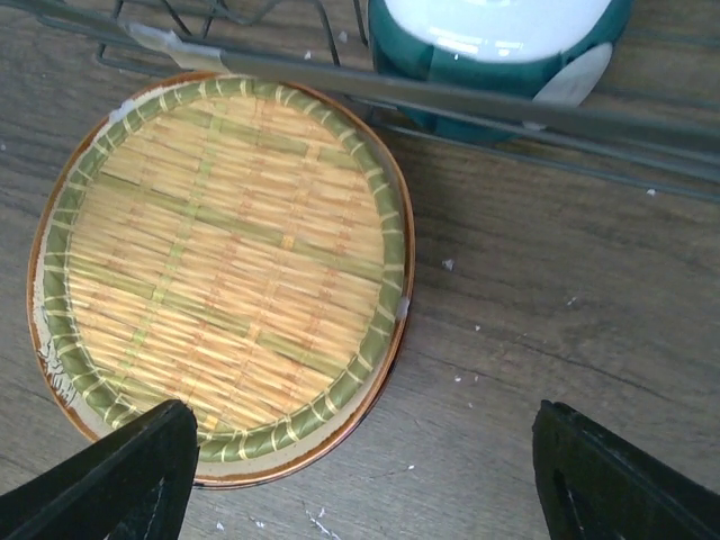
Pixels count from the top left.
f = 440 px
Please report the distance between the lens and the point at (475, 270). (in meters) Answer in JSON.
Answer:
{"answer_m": 0.22}
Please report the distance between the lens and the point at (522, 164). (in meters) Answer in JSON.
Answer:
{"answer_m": 0.23}
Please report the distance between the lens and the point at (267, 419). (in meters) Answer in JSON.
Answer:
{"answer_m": 0.19}
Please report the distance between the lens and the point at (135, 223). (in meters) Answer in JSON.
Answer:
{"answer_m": 0.22}
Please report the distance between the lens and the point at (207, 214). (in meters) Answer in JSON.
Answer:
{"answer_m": 0.22}
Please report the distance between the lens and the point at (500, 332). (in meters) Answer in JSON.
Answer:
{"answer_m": 0.22}
